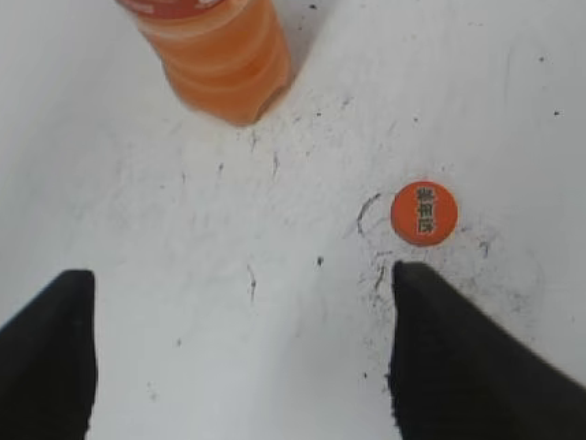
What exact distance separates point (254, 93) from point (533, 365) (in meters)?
0.239

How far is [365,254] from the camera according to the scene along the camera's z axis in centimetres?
32.1

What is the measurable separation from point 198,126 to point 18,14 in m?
0.131

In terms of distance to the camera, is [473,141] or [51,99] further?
[51,99]

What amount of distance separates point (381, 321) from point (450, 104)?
11.1 cm

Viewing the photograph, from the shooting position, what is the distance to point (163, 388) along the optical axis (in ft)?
1.046

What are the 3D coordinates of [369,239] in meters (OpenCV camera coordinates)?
(0.036, 0.009, 0.323)

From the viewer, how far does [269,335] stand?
31.8cm

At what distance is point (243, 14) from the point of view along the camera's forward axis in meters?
0.249

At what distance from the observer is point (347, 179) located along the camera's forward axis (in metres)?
0.330

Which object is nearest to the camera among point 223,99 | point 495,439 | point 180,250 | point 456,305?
point 495,439

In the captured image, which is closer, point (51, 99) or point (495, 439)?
point (495, 439)

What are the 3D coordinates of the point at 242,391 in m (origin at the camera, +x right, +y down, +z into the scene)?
(-0.024, 0.079, 0.314)

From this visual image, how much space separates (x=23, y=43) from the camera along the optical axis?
0.367 meters

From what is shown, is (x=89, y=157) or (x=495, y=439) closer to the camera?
(x=495, y=439)

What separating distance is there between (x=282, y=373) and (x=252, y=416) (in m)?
0.023

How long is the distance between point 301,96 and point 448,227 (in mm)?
99

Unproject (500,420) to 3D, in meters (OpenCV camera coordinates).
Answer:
(0.023, 0.022, 0.078)

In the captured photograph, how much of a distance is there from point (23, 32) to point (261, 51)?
0.544 feet

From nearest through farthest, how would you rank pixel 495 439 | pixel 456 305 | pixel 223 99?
1. pixel 495 439
2. pixel 456 305
3. pixel 223 99

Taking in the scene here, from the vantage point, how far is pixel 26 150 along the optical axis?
0.352m

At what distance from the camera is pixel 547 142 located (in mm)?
323

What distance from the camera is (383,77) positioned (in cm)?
33.9
